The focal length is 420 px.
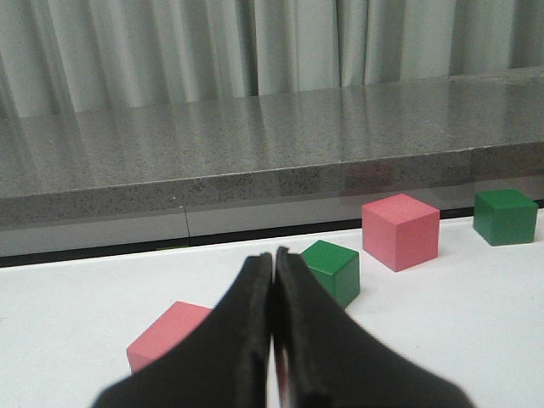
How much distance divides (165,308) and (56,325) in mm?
109

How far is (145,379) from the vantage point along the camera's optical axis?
0.065 metres

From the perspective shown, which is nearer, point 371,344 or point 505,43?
point 371,344

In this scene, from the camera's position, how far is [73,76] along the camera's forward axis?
106.2 cm

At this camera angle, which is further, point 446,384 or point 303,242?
point 303,242

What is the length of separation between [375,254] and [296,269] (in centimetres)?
39.5

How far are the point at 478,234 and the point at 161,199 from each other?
0.396 metres

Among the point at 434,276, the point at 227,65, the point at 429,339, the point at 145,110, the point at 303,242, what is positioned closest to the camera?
the point at 429,339

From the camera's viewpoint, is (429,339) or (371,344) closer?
(371,344)

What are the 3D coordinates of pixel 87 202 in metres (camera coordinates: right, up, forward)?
(-0.233, -0.022, 0.530)

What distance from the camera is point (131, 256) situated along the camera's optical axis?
54.7 centimetres

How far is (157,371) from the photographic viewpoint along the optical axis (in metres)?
0.067

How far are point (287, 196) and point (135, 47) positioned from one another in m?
0.739

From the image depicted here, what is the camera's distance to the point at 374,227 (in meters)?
0.473

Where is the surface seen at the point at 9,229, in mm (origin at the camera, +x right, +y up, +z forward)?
(-338, -58, 541)

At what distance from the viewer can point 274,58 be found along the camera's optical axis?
3.620ft

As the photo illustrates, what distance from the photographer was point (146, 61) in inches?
43.13

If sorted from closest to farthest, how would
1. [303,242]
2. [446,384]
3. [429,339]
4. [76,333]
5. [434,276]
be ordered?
[446,384] < [429,339] < [76,333] < [434,276] < [303,242]

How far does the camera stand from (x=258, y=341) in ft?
0.253

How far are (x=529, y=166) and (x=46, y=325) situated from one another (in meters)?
0.594

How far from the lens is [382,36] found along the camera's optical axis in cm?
109.0

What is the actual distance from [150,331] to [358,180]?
1.031 ft

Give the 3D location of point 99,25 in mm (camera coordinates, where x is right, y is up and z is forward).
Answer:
(-435, 401, 1059)
